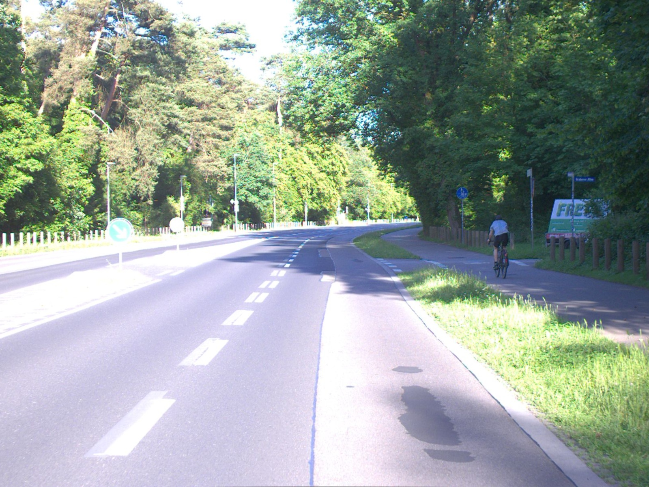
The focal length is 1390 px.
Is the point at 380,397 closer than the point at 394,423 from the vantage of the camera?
No

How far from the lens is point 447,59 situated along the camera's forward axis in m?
76.1

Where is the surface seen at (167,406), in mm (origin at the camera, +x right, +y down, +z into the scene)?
(-1279, 1315, 11337)

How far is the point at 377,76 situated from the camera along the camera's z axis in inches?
2848

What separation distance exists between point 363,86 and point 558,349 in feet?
199

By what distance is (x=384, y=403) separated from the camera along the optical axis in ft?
38.2

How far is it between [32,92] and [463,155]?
23.2 metres

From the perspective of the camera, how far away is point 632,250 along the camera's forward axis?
33.7 meters

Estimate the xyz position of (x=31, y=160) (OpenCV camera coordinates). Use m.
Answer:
(-15.24, -4.30, 72.24)

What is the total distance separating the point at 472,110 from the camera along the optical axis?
6334 cm

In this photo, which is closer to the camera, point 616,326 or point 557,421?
point 557,421

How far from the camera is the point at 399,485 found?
812cm

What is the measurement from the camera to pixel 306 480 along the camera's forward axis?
8.06m

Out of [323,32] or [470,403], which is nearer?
[470,403]

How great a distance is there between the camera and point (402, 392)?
41.7 ft

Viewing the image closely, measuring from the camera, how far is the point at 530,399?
12166 mm

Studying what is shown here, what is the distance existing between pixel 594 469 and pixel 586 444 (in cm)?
100

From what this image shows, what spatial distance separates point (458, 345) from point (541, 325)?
1.66m

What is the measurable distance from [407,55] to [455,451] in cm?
6483

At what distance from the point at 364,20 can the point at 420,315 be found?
5314 cm

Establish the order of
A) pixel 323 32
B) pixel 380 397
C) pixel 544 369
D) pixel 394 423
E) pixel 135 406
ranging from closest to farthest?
1. pixel 394 423
2. pixel 135 406
3. pixel 380 397
4. pixel 544 369
5. pixel 323 32

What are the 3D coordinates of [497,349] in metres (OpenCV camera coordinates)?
(2.04, 1.24, 16.35)

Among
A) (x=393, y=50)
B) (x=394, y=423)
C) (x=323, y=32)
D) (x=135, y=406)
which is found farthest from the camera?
(x=323, y=32)
